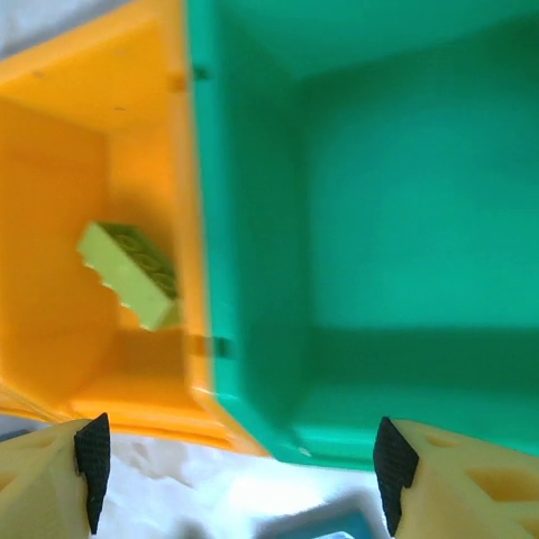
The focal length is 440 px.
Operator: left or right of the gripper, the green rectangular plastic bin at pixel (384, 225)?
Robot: right
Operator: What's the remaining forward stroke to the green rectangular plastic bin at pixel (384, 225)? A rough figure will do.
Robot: 11 cm
